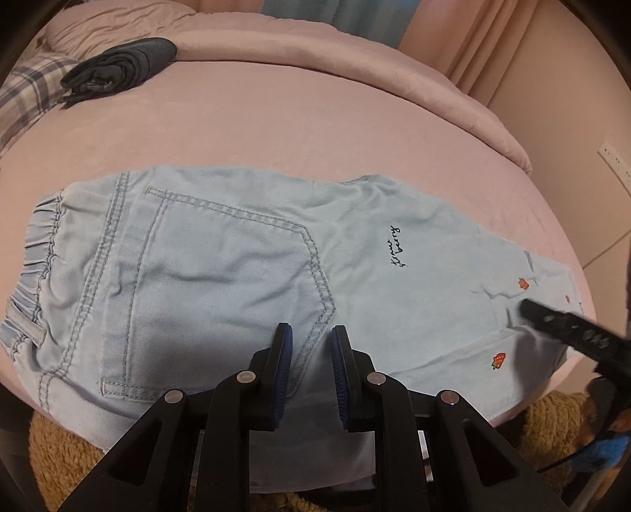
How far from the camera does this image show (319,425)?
102mm

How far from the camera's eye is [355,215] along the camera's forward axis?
0.538 feet

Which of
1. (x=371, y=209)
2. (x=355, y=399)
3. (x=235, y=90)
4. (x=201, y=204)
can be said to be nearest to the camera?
(x=355, y=399)

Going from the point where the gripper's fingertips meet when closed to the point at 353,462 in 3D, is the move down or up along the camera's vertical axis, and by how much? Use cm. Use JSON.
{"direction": "down", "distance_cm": 6.6}

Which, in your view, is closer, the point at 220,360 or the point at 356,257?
the point at 220,360

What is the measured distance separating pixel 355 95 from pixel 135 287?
48.1 cm

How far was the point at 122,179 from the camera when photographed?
116mm

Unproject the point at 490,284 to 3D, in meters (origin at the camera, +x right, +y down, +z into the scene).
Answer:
(0.162, 0.014, 0.180)

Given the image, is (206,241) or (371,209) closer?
(206,241)

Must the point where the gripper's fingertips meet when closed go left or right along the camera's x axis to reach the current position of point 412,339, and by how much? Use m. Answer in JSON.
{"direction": "right", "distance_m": 0.061}

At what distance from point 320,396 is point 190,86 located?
0.405 meters

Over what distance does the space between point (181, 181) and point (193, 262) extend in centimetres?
5.9

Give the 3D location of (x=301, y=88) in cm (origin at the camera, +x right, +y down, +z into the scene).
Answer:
(-2.0, -30.8, 33.3)

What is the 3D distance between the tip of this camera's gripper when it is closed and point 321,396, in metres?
0.036

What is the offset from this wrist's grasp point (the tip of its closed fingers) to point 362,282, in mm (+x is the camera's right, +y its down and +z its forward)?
(30, -27, 13)

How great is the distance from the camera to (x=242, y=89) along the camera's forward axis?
276 mm

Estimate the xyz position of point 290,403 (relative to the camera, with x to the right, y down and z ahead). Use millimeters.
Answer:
(-10, 64, 103)

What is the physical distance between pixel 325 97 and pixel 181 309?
0.387 meters

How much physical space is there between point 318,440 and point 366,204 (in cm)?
15.5

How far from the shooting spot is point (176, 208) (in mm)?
122

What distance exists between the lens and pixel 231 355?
0.340 feet

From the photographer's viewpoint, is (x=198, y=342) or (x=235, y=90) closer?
(x=198, y=342)

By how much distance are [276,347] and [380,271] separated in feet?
0.284

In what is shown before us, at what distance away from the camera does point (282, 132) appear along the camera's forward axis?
234 millimetres

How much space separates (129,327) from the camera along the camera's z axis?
89 millimetres

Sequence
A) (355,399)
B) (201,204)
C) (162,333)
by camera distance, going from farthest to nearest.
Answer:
1. (201,204)
2. (162,333)
3. (355,399)

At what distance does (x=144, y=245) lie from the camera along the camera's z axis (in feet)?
0.347
